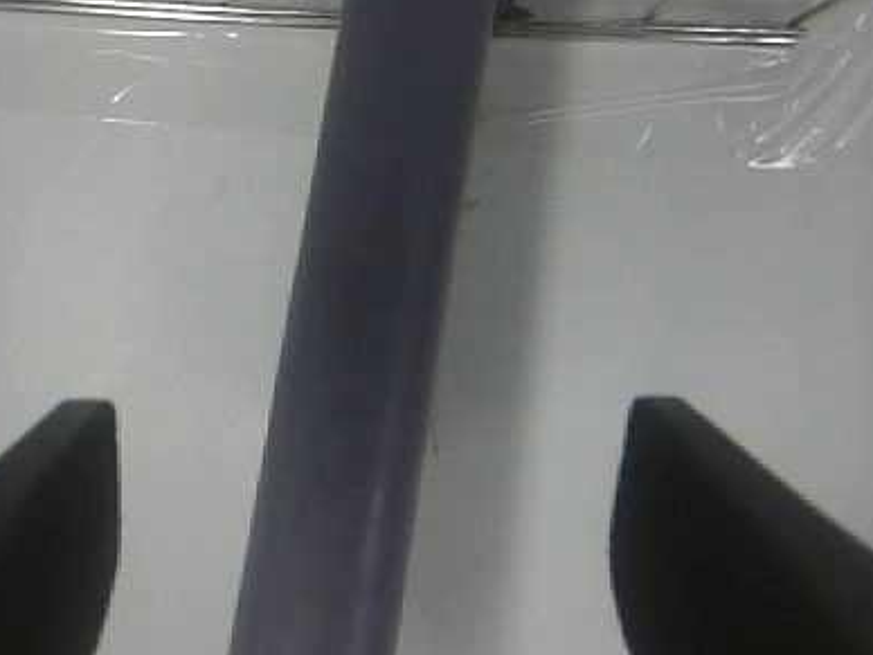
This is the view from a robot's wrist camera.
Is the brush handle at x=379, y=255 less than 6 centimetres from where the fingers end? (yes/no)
No
